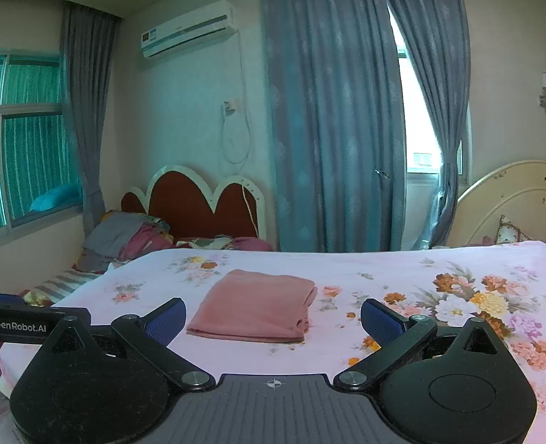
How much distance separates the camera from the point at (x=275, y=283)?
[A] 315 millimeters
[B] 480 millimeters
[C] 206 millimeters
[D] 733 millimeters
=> [D]
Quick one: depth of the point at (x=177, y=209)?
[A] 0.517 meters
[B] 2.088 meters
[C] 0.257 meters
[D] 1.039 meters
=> [B]
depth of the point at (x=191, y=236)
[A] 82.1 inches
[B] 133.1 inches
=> [A]
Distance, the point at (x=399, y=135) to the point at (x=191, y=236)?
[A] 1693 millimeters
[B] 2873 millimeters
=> [A]
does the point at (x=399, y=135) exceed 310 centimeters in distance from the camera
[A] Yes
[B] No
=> [B]
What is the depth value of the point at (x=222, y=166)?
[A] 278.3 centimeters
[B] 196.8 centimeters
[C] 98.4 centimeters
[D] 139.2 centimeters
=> [B]
